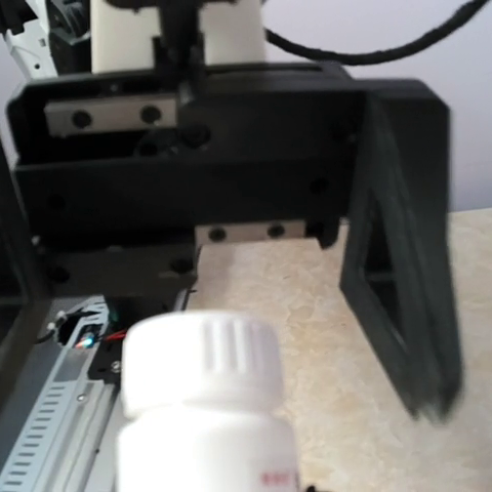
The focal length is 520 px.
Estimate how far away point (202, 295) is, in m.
0.620
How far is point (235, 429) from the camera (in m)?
0.078
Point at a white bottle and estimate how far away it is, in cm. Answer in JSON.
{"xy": [204, 400], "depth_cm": 8.0}
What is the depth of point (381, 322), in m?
0.128
